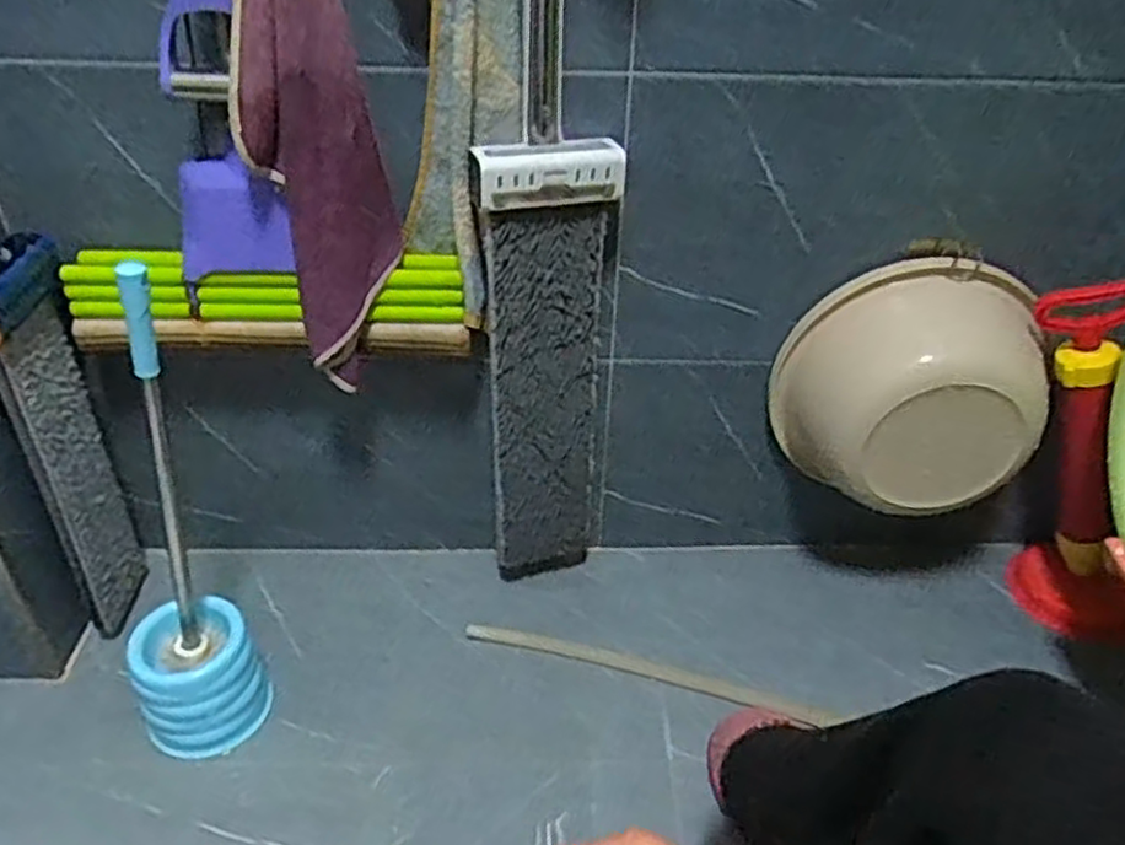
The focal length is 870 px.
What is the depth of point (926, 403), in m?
0.84
